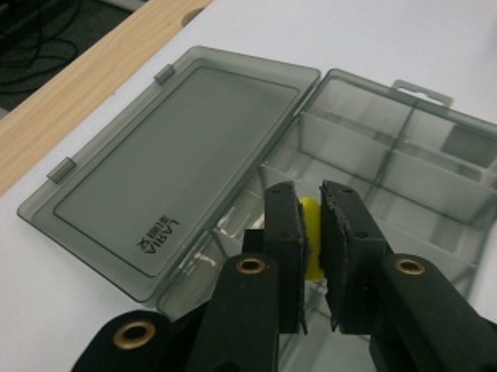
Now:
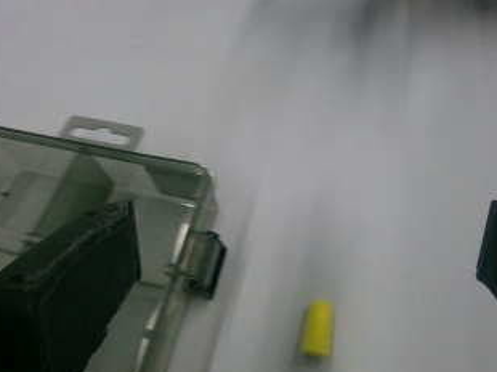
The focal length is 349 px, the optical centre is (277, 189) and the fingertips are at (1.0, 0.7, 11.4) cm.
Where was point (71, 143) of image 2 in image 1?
[409, 97]
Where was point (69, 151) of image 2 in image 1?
[400, 103]
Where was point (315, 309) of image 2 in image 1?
out of view
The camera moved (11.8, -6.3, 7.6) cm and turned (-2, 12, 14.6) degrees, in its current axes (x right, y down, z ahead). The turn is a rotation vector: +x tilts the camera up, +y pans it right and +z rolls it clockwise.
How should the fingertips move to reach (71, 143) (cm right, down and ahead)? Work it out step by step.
Match in image 1: (409, 97)
Lens distortion: small
With the camera's turn undone = (409, 97) rotated by (2, -12, -14.6) degrees = (305, 68)
Shift in x = 305 − 71 = 234 px
Pixels from centre = 305 − 277 = 28 px
Depth = (focal length × move right − pixels from centre × move ahead) ÷ shift = (349 × 11.8 − 28 × 7.6) ÷ 234 = (4118.2 − 212.8) ÷ 234 = 3905.4 ÷ 234 = 16.7 cm
Right of the camera = (x − centre x) × depth ÷ focal length = (71 − 277) × 16.7 ÷ 349 = -9.9 cm
Down from the camera = (y − centre y) × depth ÷ focal length = (143 − 189) × 16.7 ÷ 349 = -2.2 cm
Offset = (right, down, depth) − fingertips = (-9.9, -2.2, 16.7) − (1.0, 0.7, 11.4) = (-10.9, -2.9, 5.3) cm
Would closing now pinch that exact spot? no
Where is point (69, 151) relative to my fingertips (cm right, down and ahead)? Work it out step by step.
Match in image 1: (400, 103)
Lens distortion: small
With the camera's turn undone = (400, 103) rotated by (2, -12, -14.6) degrees = (298, 76)
Shift in x = 298 − 69 = 229 px
Pixels from centre = 298 − 277 = 21 px
Depth = (focal length × move right − pixels from centre × move ahead) ÷ shift = (349 × 11.8 − 21 × 7.6) ÷ 229 = (4118.2 − 159.6) ÷ 229 = 3958.6 ÷ 229 = 17.3 cm
Right of the camera = (x − centre x) × depth ÷ focal length = (69 − 277) × 17.3 ÷ 349 = -10.3 cm
Down from the camera = (y − centre y) × depth ÷ focal length = (151 − 189) × 17.3 ÷ 349 = -1.9 cm
Offset = (right, down, depth) − fingertips = (-10.3, -1.9, 17.3) − (1.0, 0.7, 11.4) = (-11.3, -2.6, 5.9) cm
Would closing now pinch that exact spot? no
